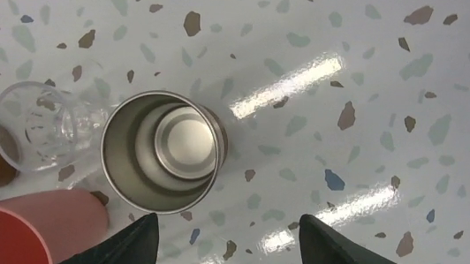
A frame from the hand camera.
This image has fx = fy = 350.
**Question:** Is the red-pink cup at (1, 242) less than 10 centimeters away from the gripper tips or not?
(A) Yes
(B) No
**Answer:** (B)

